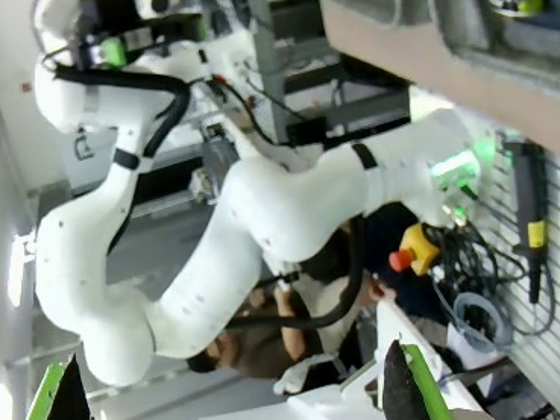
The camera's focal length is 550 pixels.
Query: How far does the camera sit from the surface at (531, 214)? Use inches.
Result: Roughly 29.6 in.
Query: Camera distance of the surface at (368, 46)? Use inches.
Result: Roughly 32.9 in.
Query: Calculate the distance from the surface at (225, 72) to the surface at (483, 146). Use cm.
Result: Roughly 119.0 cm.
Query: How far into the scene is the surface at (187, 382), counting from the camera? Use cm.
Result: Roughly 359.9 cm.
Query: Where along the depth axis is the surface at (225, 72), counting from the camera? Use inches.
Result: Roughly 73.2 in.
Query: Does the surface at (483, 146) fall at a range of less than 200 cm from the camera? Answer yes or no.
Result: Yes.
